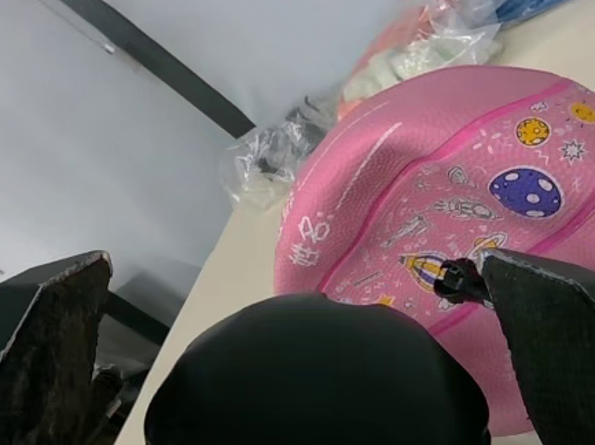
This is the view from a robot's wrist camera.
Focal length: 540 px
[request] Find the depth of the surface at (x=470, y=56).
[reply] About 0.518 meters.
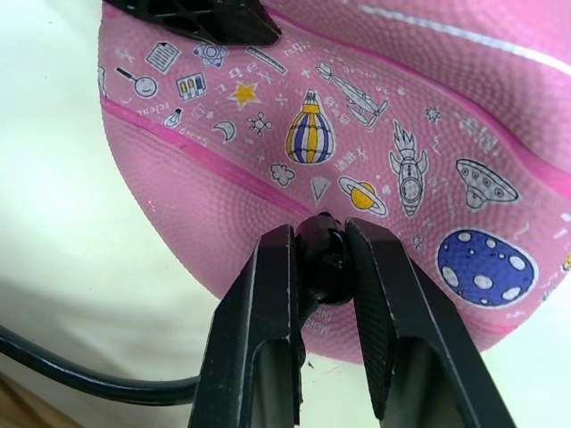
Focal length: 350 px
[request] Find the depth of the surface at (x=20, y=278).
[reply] About 0.166 meters.
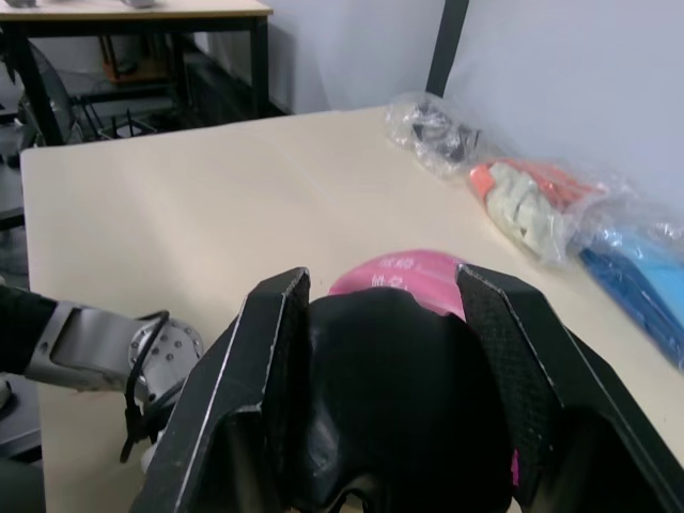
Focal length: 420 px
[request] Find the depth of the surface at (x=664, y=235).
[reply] About 0.593 meters.
